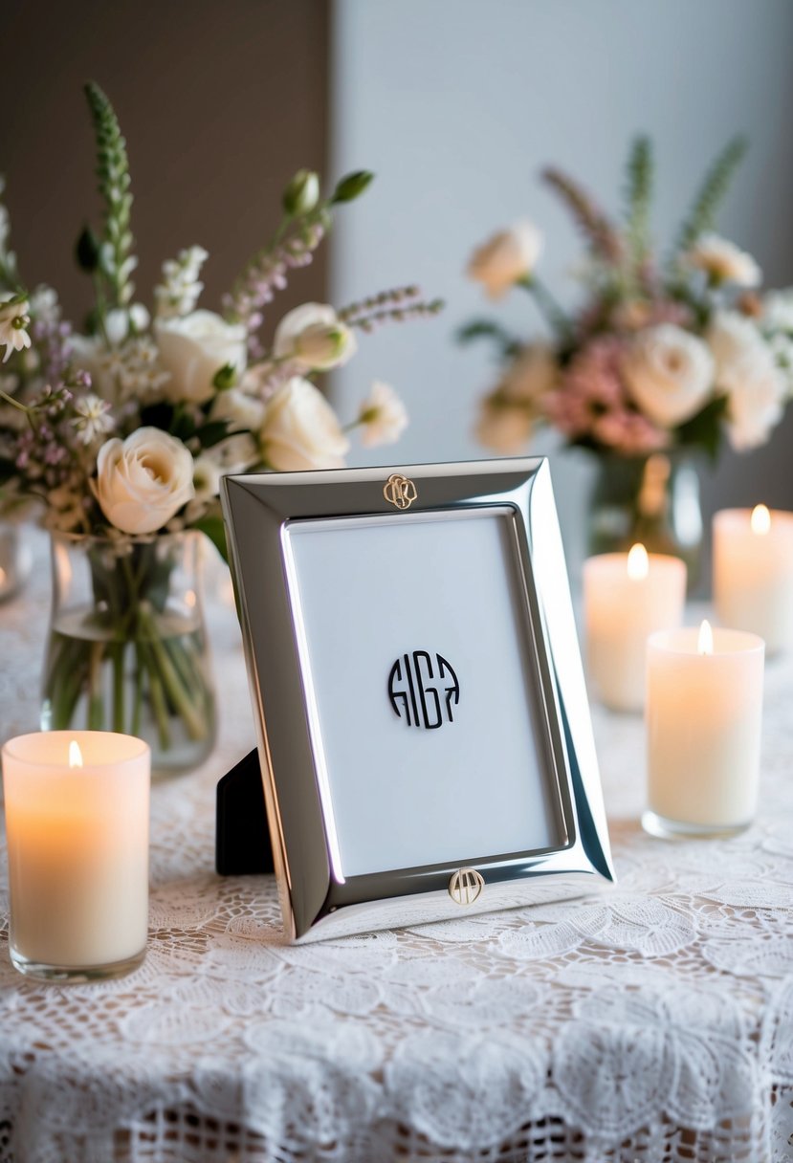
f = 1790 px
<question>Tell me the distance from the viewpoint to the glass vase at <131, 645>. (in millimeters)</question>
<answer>1015 millimeters</answer>
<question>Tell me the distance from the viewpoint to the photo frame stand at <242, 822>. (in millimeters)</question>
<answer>906 millimeters</answer>
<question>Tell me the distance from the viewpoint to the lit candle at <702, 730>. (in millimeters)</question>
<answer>955 millimeters</answer>
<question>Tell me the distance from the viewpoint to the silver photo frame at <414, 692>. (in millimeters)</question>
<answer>883 millimeters</answer>
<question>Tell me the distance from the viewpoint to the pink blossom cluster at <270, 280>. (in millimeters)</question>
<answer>1009 millimeters</answer>
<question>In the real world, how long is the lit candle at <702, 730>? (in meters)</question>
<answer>0.114 meters</answer>
